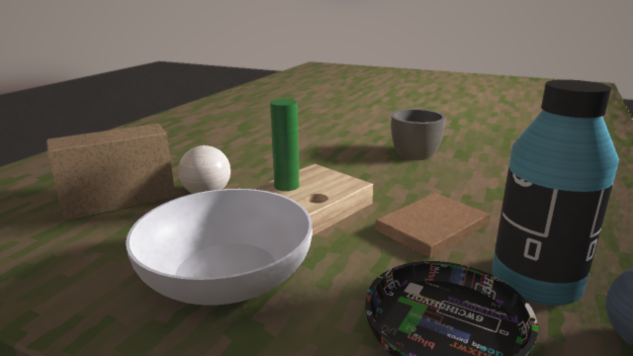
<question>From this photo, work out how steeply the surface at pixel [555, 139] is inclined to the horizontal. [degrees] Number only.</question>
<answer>61</answer>
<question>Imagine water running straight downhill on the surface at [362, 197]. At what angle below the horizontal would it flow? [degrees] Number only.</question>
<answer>90</answer>
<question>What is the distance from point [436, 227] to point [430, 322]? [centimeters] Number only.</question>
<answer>9.3</answer>
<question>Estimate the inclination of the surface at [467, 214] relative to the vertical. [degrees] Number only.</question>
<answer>90</answer>
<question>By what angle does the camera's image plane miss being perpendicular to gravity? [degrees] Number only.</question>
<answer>67</answer>
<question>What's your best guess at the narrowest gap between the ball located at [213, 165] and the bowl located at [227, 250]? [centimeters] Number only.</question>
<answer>4.7</answer>
